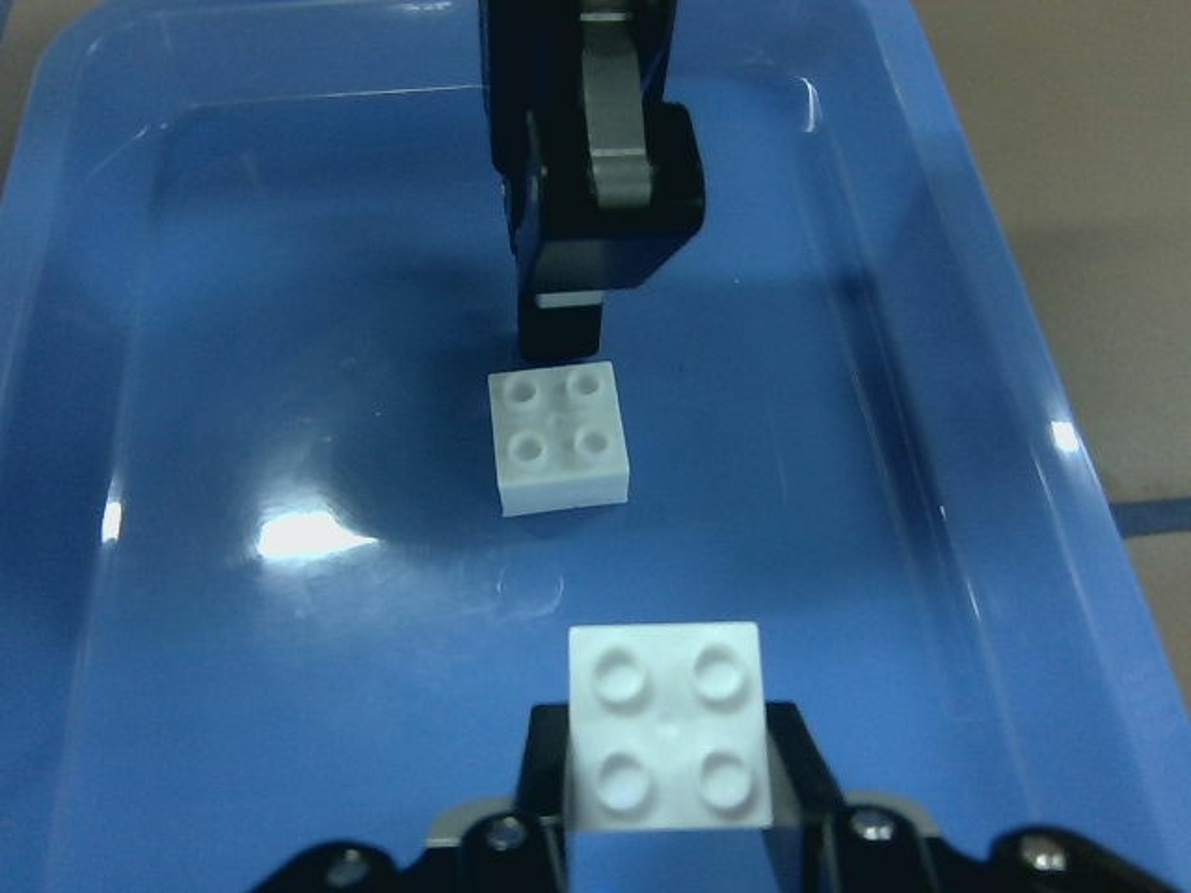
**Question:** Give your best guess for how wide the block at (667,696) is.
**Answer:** 3.0 centimeters

